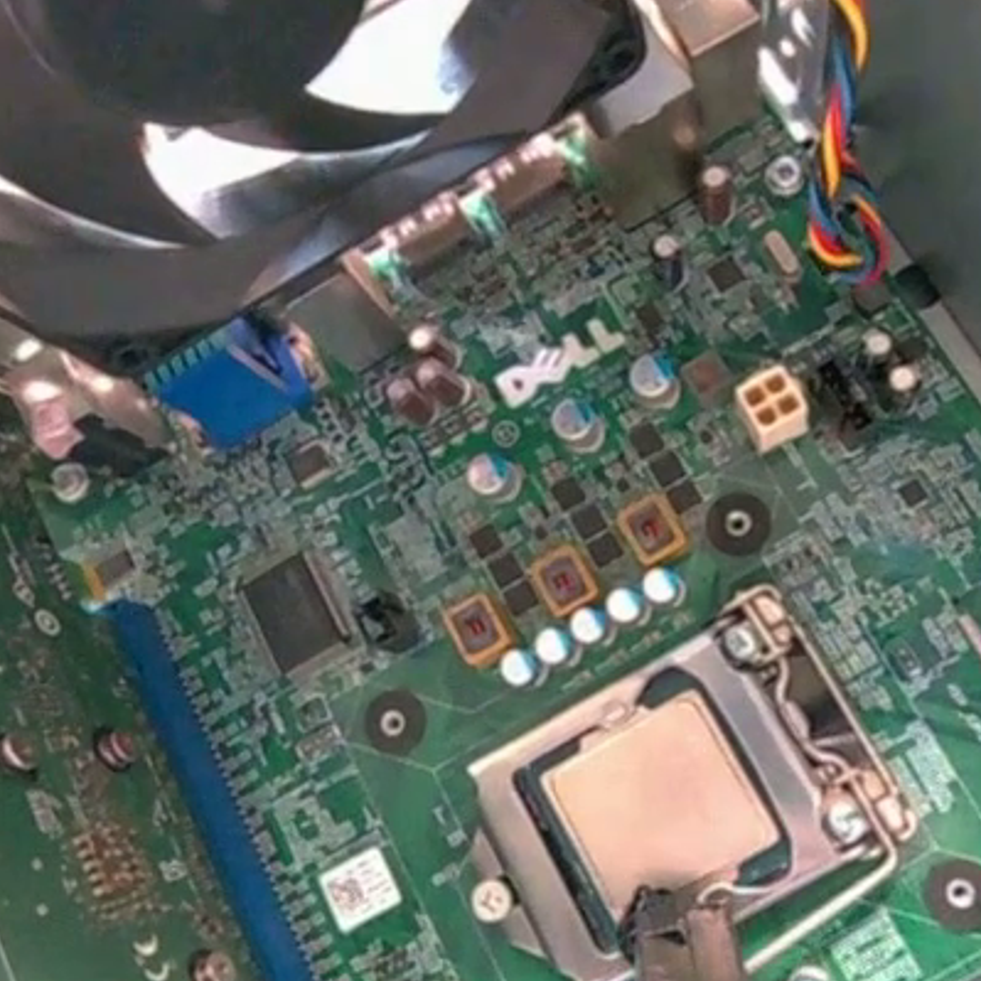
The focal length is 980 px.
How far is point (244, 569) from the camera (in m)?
0.20
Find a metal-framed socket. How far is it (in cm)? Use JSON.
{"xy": [824, 706], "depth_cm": 17.5}
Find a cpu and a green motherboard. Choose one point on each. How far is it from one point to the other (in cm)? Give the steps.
Cpu: pixel (657, 800), depth ≈ 17.2 cm
Green motherboard: pixel (896, 581), depth ≈ 17.9 cm
Gap across the image ≈ 5.9 cm
Depth gap = 17.9 - 17.2 = 0.7 cm
Straight-line distance = sqrt(gap across the image^2 + depth gap^2) = sqrt(5.9^2 + 0.7^2) = 5.9 cm
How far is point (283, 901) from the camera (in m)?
0.18
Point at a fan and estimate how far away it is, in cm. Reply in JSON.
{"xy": [205, 87], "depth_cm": 11.1}
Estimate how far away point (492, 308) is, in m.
0.20
